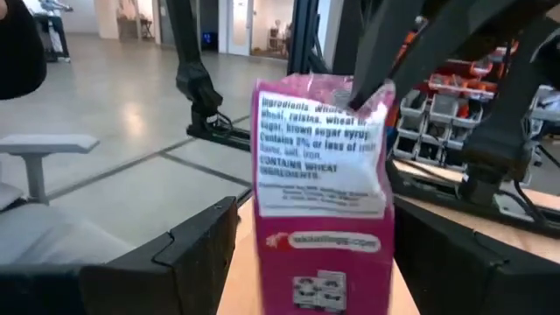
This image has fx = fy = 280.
**Question:** If the end effector wanted to touch the box at <323, 189>, how should it shift along each of its own axes? (in inches) A rough figure will do. Say it as you would aloud.
**Answer:** zero inches to the right, one inch up, one inch back

